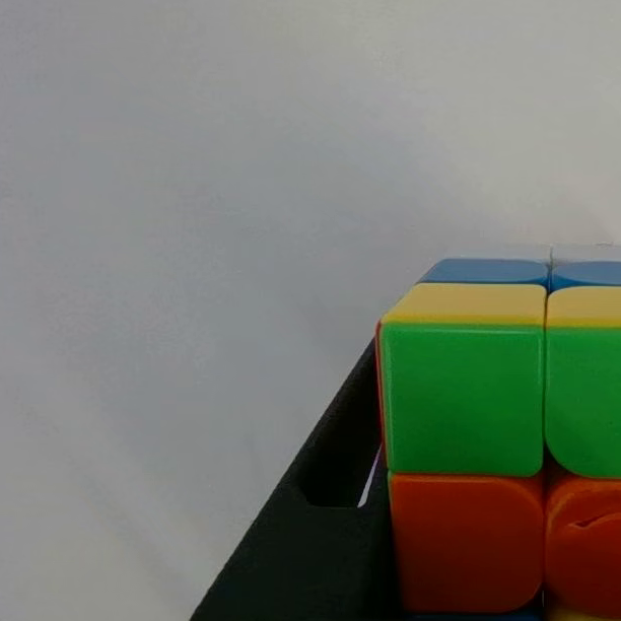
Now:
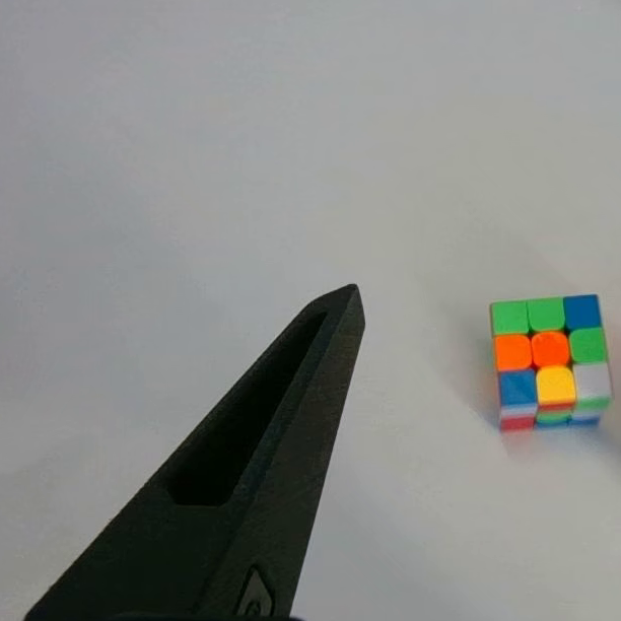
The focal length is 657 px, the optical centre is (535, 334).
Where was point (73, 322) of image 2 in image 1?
out of view
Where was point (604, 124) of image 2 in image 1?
out of view
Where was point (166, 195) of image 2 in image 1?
out of view
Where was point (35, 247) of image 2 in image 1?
out of view
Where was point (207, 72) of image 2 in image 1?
out of view
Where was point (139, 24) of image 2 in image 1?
out of view
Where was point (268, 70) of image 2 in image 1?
out of view
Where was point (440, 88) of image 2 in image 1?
out of view
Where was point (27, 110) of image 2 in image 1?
out of view
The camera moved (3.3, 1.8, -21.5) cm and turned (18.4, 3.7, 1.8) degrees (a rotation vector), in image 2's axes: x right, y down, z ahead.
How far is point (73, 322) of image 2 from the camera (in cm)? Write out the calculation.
Match in image 1: out of view, so can't triangulate
Estimated depth ~ 39.2 cm
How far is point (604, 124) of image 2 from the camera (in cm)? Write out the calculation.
Match in image 1: out of view, so can't triangulate
Estimated depth ~ 51.3 cm
